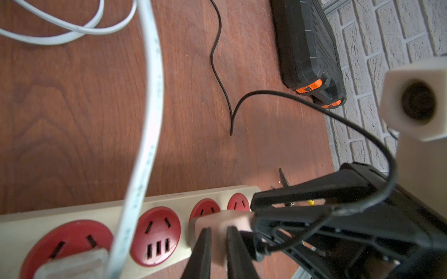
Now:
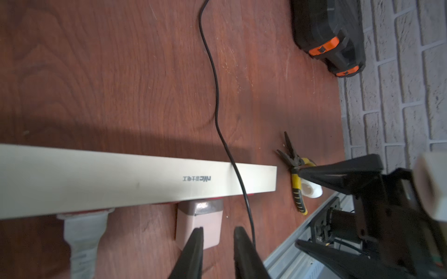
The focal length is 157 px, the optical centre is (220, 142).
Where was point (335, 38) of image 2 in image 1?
[319, 80]
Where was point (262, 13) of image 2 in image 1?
[253, 61]
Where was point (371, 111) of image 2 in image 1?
[356, 140]
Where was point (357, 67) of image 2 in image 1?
[339, 101]
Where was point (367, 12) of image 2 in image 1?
[342, 53]
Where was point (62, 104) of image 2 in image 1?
[59, 176]
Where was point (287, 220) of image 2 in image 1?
[287, 263]
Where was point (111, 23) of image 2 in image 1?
[114, 89]
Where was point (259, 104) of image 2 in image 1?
[254, 144]
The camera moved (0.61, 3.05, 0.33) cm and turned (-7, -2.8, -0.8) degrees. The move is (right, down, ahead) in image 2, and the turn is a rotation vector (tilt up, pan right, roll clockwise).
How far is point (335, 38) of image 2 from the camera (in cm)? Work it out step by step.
Match in image 1: (319, 80)
Lens distortion: small, but non-square pixels can throw off triangulation
Estimated depth ≈ 32.2 cm
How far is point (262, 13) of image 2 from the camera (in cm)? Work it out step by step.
Match in image 1: (253, 61)
Lens distortion: small, but non-square pixels can throw off triangulation
Estimated depth ≈ 26.8 cm
